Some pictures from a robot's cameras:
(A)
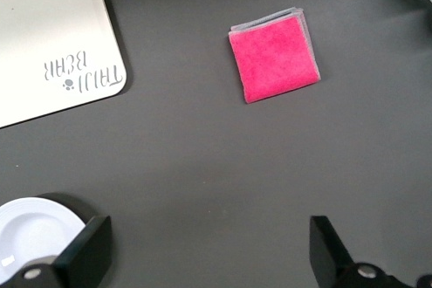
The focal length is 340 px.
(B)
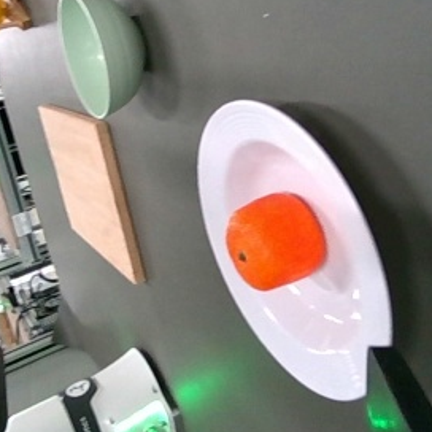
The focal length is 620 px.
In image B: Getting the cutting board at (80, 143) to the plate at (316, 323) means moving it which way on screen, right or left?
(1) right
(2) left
(1) right
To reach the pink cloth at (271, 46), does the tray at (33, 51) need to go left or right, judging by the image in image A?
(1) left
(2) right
(2) right
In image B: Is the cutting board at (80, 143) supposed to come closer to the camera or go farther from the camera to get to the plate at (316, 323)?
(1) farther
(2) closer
(2) closer
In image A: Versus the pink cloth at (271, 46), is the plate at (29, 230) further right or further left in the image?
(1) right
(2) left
(2) left
